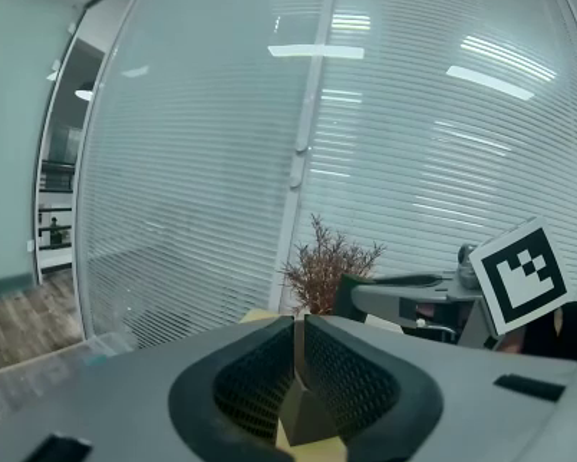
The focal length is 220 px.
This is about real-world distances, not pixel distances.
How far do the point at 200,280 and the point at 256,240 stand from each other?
257mm

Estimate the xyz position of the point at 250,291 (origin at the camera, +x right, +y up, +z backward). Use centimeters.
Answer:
(-11.7, -18.9, -66.1)

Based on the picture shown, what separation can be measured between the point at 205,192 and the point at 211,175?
0.06 meters

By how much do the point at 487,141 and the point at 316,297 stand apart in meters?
0.60

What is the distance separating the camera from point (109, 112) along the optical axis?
74.6 cm

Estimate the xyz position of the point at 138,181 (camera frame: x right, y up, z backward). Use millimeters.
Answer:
(-578, 177, -731)

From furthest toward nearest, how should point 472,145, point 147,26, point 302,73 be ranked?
point 147,26 > point 302,73 > point 472,145

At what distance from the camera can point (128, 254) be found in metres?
0.79

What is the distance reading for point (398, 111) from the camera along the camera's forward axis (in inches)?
18.54

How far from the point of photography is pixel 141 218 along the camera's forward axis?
74.8cm

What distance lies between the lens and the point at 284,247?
601 millimetres

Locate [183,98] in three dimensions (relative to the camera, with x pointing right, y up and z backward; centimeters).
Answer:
(-37.9, 45.7, -64.0)

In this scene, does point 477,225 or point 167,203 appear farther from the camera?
point 167,203

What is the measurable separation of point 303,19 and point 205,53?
360 mm

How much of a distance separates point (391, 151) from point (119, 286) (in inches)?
45.91

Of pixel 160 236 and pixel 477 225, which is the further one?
pixel 160 236

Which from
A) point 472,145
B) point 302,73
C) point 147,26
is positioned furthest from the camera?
point 147,26

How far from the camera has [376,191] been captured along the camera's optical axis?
51.7cm

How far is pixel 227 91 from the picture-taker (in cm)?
59.6

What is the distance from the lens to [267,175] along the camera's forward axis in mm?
599

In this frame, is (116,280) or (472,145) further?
(116,280)

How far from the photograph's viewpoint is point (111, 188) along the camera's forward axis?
78.2 centimetres

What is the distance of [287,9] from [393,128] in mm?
547
